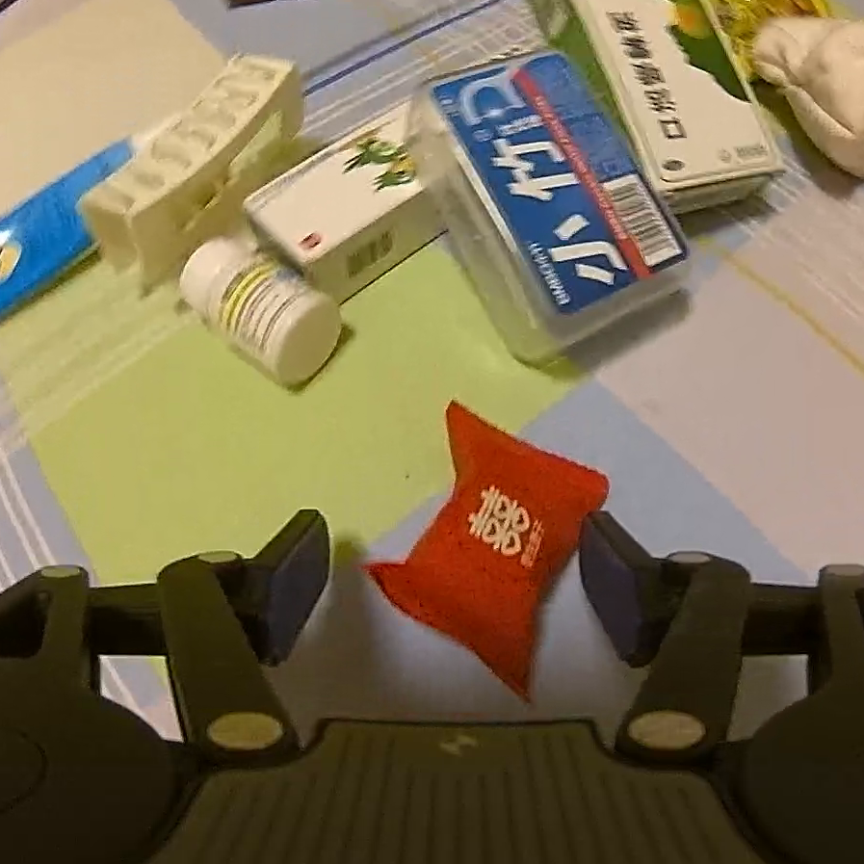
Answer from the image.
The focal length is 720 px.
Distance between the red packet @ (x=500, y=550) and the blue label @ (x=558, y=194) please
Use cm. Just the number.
10
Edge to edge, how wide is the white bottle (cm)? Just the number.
3
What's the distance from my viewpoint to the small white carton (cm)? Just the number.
22
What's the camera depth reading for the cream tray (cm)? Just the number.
21
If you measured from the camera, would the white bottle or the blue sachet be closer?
white bottle
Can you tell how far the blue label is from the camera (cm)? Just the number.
19
